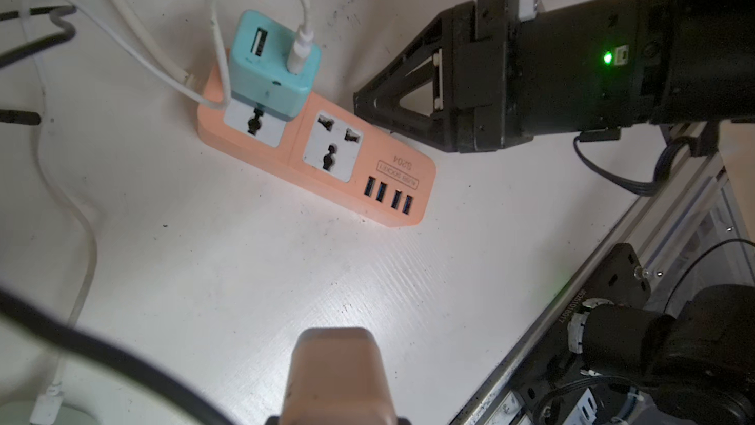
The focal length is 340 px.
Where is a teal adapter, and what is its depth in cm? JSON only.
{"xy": [274, 89], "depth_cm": 16.9}
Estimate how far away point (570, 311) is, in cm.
33.2
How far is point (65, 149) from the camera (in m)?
0.194
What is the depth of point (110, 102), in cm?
20.1
